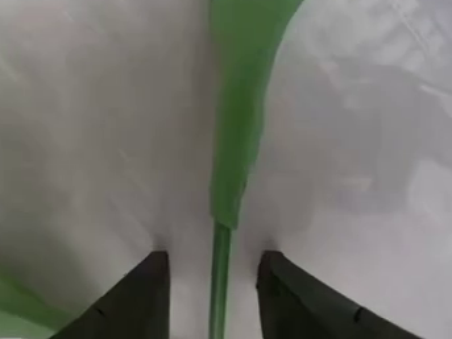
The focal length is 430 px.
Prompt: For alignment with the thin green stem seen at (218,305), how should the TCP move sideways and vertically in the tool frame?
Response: 0.1 centimeters right; 0.6 centimeters down

